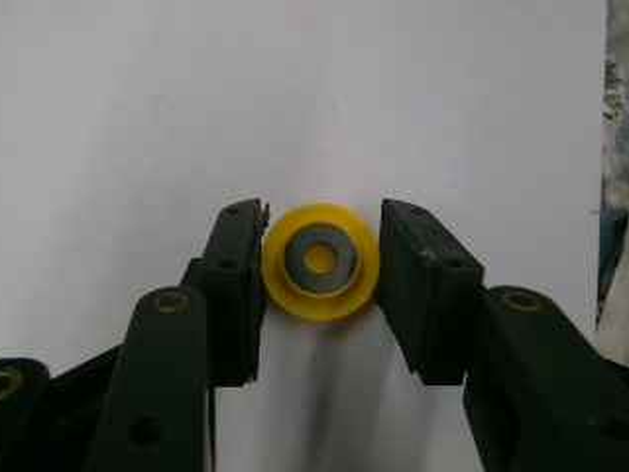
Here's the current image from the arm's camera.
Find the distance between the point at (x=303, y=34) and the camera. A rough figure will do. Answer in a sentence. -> That's 137 millimetres.
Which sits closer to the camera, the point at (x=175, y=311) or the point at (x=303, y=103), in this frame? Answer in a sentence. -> The point at (x=175, y=311) is closer.
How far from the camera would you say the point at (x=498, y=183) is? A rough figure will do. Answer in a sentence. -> I'd say 123 millimetres.
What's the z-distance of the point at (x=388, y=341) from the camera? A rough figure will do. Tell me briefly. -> 108 millimetres from the camera.
